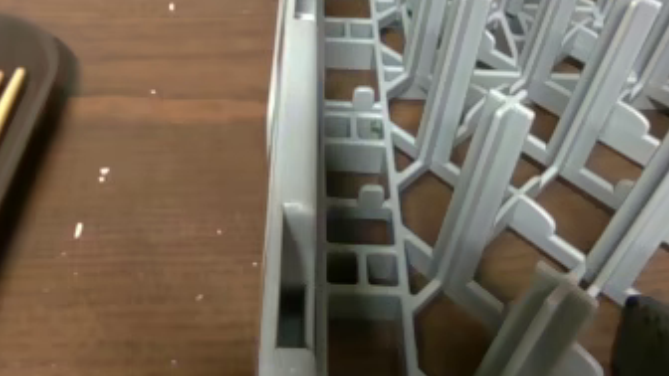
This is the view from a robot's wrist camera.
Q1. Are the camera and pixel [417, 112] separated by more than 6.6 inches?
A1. yes

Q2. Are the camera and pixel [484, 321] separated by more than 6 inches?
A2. yes

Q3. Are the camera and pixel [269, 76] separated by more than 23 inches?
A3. no

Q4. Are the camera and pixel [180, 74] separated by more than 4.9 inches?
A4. yes

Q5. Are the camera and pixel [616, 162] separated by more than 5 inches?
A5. yes

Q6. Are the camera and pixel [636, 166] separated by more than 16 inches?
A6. no

